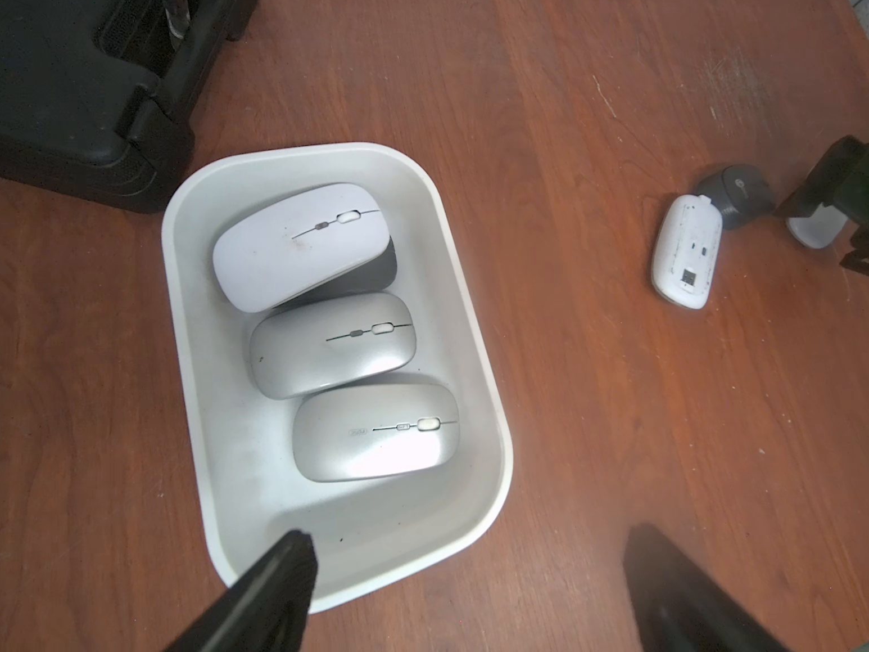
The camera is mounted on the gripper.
The range from the camera to the white mouse at (319,233) is 9.6 inches.
The left/right gap between the gripper fingers and the silver-white mouse at (367,430) measures 2.7 inches left.
From the current fingertip position, the black case at (72,90) is reached by moving 9.2 inches left, 4.1 inches up and 7.6 inches forward.
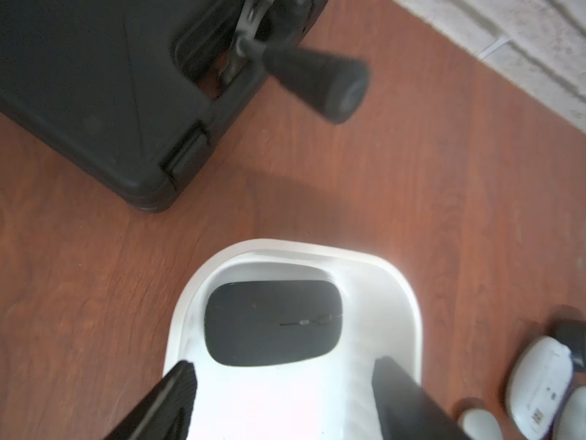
The range from the camera to the black case at (91,69) is 4.7 inches.
The left/right gap between the gripper fingers and the black case at (91,69) measures 3.7 inches left.
